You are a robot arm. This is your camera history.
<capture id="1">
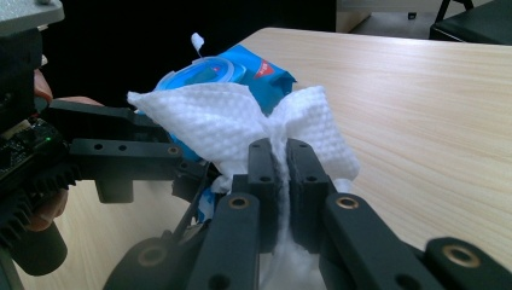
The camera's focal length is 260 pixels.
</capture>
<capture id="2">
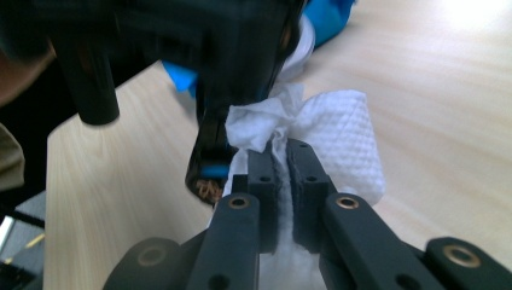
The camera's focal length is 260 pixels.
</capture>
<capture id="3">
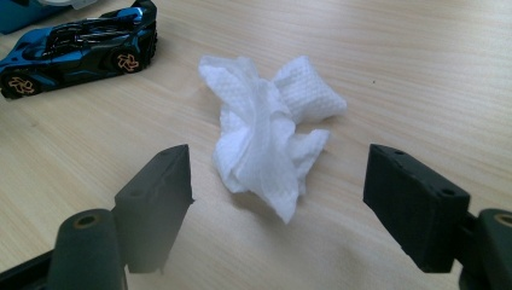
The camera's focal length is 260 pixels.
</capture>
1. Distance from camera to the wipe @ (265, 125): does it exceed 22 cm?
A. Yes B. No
B
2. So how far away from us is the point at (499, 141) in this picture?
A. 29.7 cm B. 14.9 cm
B
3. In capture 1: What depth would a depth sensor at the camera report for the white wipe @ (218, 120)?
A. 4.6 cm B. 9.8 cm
B
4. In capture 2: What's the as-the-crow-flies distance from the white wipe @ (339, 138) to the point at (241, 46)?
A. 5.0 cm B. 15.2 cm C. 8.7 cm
A
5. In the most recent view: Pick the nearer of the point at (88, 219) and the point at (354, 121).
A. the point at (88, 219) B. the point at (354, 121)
A
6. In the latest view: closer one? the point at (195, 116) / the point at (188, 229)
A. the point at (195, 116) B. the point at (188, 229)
B
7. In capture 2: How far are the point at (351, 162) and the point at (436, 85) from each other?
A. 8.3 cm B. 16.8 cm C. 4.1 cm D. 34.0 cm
B
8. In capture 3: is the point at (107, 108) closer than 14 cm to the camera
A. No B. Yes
A
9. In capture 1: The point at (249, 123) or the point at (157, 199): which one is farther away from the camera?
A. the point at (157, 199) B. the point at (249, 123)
A
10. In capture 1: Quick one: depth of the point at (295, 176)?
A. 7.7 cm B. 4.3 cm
A
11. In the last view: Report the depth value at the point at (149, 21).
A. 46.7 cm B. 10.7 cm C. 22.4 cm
C
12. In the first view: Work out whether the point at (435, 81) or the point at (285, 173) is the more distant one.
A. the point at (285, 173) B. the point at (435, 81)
B
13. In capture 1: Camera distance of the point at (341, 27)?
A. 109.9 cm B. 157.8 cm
B
